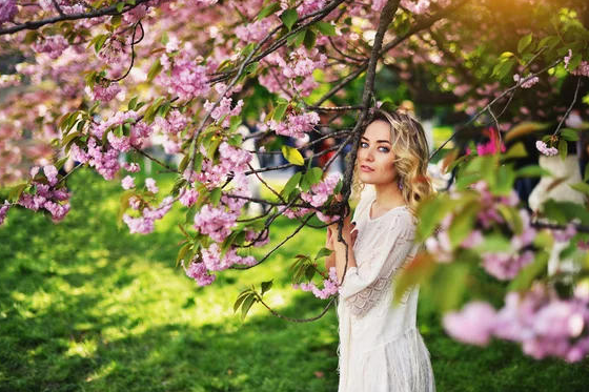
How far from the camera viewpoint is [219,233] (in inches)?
68.8

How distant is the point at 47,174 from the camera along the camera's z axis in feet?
7.35

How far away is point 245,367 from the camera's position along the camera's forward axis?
153 inches

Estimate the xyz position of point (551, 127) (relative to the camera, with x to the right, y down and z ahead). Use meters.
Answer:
(1.73, -0.46, 3.84)

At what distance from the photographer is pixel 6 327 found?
4213 mm

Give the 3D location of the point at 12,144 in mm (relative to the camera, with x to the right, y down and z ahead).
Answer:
(-4113, -750, 8371)

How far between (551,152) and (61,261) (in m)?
5.22

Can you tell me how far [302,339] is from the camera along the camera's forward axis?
4336 millimetres

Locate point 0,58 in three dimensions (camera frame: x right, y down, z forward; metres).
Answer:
(-3.01, -1.41, 5.90)

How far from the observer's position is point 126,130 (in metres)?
2.08

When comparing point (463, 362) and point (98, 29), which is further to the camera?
point (98, 29)

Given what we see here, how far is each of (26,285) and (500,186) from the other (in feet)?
16.6

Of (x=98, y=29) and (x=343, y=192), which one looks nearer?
(x=343, y=192)

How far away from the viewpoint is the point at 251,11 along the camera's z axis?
469cm

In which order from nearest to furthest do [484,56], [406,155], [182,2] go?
1. [406,155]
2. [182,2]
3. [484,56]

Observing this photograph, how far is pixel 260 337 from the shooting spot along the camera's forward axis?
433 cm

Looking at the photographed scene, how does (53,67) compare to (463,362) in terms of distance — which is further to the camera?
(53,67)

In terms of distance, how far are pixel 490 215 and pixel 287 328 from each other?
369cm

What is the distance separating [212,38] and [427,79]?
115 inches

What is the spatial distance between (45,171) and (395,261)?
1.40 m

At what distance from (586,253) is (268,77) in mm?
2627

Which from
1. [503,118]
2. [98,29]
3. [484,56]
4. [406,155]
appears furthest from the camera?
[98,29]

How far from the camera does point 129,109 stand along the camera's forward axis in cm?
220
